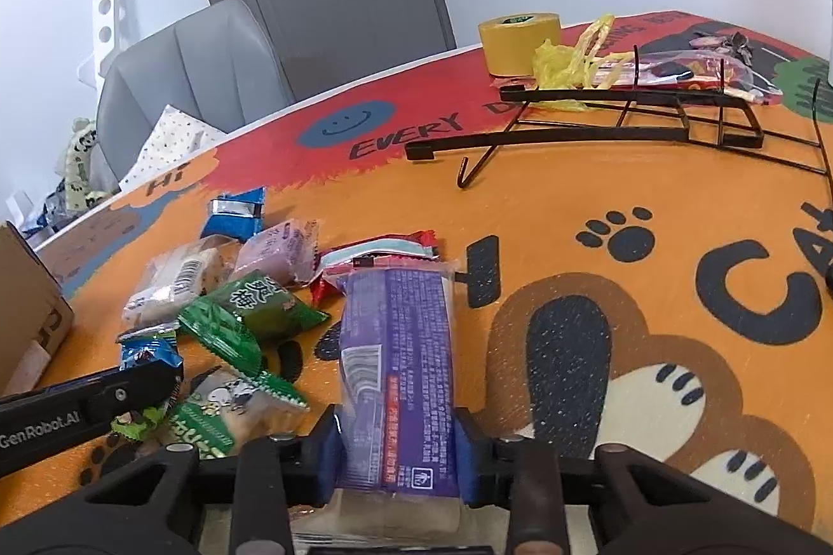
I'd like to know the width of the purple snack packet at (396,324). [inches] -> 1.2 inches
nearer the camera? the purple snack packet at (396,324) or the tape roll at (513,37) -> the purple snack packet
